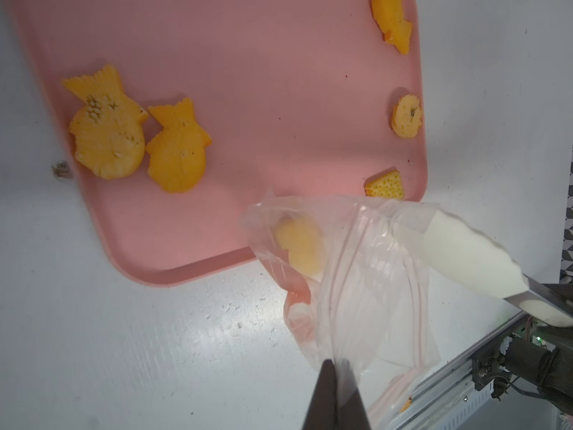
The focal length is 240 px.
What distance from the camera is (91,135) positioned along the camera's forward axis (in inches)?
6.80

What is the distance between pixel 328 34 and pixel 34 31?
202 millimetres

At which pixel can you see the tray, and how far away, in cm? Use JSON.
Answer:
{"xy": [258, 94], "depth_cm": 21.5}

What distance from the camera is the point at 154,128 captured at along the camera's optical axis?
0.635ft

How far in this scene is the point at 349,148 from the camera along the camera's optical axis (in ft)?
0.82

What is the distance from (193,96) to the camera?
200 millimetres

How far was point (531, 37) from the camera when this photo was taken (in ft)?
1.14

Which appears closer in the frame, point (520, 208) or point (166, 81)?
point (166, 81)

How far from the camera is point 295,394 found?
10.06 inches

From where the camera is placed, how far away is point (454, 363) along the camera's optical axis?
348 mm

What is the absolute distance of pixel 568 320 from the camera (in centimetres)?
12.3

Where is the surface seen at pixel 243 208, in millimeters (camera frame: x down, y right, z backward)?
(-4, -35, -219)

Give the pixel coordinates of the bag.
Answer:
(365,298)

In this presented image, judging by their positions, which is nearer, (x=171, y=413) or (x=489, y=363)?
(x=171, y=413)

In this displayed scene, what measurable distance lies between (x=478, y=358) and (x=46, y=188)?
0.57 metres

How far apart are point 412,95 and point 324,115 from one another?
0.11 m

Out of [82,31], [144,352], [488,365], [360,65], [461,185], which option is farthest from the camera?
[488,365]

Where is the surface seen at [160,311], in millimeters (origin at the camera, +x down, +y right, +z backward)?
(73, -97, -206)

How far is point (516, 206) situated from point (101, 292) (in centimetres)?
57.9
